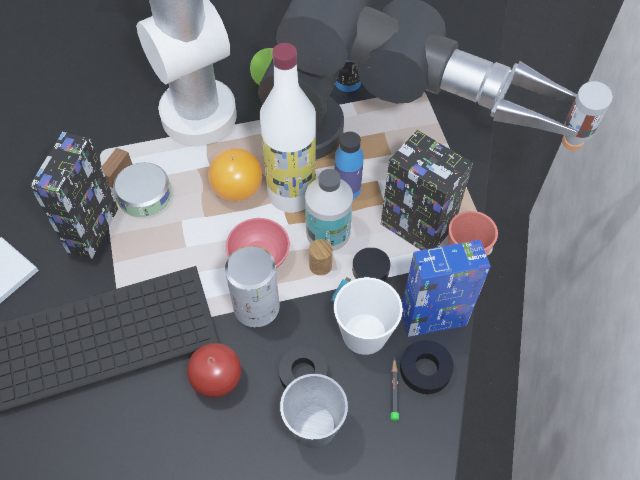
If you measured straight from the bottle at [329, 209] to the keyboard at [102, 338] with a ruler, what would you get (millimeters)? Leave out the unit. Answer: 359
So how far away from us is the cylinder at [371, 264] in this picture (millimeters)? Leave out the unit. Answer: 1083
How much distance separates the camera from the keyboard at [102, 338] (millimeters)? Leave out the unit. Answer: 1025
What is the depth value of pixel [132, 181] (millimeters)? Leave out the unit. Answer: 1142
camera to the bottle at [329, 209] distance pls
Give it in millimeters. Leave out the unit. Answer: 1032
